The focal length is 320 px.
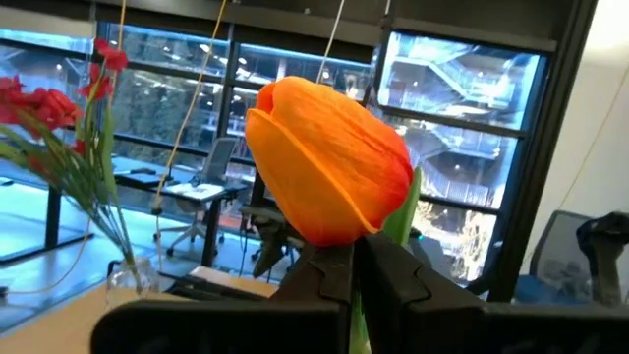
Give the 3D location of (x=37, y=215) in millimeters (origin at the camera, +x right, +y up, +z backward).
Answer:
(-2411, -312, -2712)

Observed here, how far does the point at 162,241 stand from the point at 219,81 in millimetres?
1641

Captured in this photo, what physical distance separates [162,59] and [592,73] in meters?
3.677

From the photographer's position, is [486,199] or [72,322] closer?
[72,322]

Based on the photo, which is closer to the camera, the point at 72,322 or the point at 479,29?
the point at 72,322

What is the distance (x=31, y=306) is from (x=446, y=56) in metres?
3.866

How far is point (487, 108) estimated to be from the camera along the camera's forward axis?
3.306m

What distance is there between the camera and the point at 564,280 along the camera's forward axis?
2.124m

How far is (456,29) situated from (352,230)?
366.9 cm

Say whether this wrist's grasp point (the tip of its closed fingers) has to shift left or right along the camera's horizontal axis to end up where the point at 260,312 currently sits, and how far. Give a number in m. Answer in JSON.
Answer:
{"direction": "left", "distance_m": 0.016}

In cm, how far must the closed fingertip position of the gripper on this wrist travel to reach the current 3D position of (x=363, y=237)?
2.2

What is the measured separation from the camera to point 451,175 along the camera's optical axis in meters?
3.390

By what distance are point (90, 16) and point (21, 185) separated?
1.834 meters

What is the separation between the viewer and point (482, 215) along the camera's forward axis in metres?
3.374

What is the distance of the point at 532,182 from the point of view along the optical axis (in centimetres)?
62.2

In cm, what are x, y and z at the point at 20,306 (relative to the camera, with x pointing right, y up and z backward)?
(-171.7, -73.2, -182.2)

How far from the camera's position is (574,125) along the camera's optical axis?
2422 mm

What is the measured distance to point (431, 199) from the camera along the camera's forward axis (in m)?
3.402

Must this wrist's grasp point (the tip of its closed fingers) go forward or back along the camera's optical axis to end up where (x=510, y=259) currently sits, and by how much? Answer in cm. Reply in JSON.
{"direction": "forward", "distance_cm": 52.3}

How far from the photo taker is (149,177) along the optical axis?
197.3 cm

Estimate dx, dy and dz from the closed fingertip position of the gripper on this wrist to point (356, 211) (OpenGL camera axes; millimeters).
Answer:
(1, 10, 22)

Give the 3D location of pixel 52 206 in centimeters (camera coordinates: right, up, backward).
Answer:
(-218.9, -22.6, -259.9)

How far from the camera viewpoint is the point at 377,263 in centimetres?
7.2

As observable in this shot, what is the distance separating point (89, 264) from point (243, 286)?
2221mm

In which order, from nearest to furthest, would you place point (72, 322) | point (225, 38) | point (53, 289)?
point (72, 322), point (53, 289), point (225, 38)

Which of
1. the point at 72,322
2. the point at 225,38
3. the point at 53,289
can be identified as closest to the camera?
the point at 72,322
